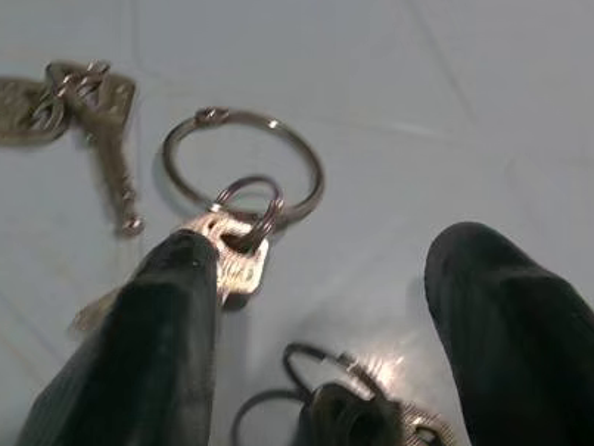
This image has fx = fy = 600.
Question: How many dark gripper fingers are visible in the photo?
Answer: Two

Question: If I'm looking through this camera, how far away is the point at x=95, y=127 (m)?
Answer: Roughly 0.140 metres.

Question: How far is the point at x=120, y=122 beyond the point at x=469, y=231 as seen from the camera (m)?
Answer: Something like 0.041 metres.

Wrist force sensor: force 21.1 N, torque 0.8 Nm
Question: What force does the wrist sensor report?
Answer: 21.1 N

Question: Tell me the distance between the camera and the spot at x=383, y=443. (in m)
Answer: The spot at x=383, y=443 sits about 0.103 metres away.

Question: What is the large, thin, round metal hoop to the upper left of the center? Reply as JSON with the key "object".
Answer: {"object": "key ring"}

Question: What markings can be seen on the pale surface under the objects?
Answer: Faint thin lines

